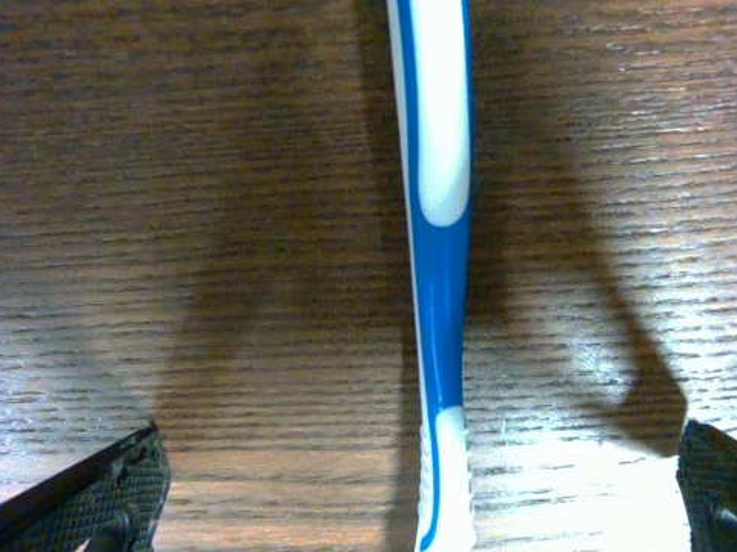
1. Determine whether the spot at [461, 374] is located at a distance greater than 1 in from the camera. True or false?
True
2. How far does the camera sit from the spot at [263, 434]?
9.8 cm
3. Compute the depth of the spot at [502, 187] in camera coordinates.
7.9 cm
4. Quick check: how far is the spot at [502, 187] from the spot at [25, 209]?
7.7 cm
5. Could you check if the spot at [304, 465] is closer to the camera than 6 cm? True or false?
False
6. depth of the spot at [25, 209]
8.4 cm
